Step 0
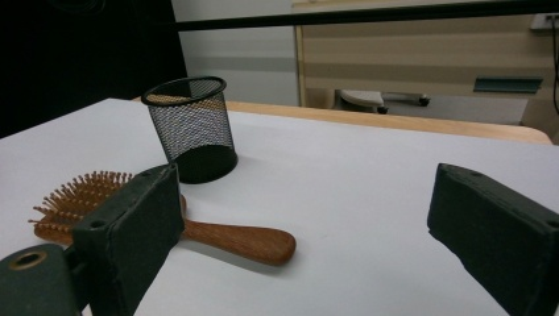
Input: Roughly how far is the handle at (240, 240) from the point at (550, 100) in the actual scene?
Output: 1.492 meters
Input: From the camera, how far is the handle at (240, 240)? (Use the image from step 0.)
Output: 0.221 meters
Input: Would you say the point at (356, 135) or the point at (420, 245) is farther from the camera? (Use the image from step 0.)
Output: the point at (356, 135)
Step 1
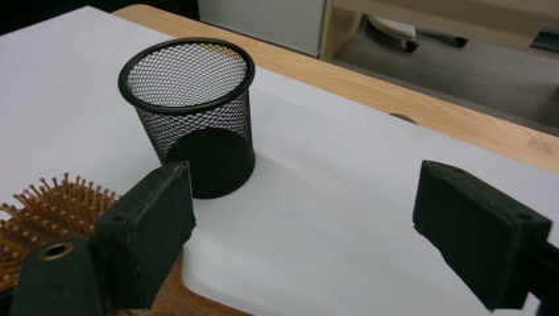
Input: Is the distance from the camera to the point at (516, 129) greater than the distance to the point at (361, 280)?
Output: yep
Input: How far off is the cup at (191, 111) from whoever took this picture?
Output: 0.167 meters
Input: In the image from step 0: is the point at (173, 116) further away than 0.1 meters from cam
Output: yep
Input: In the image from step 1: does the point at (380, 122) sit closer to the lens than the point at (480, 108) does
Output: yep
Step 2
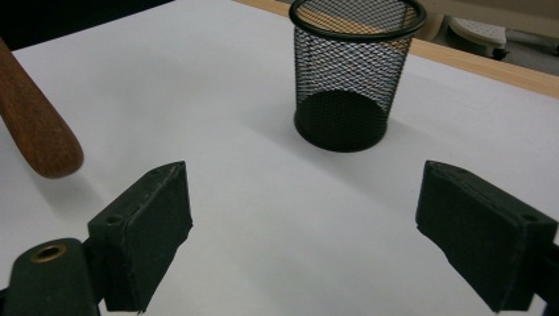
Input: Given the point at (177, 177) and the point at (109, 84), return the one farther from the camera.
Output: the point at (109, 84)
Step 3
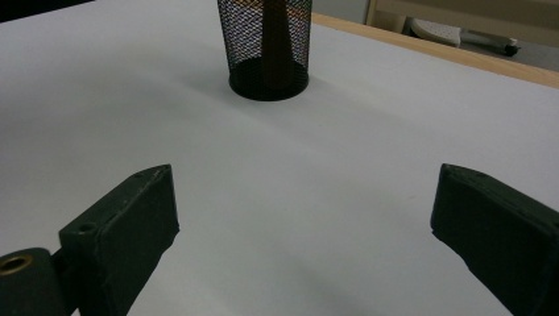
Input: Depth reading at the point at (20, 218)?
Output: 0.184 meters
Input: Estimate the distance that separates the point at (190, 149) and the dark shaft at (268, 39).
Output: 0.110 meters
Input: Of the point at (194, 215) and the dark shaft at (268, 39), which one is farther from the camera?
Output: the dark shaft at (268, 39)
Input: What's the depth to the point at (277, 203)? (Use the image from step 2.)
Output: 0.203 meters
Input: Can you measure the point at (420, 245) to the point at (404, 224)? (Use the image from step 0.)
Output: 0.024 meters
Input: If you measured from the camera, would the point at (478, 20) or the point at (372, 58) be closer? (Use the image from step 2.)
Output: the point at (372, 58)
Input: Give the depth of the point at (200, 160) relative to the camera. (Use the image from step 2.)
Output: 0.234 meters
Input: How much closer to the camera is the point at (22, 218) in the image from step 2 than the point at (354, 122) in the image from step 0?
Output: 0.274 meters
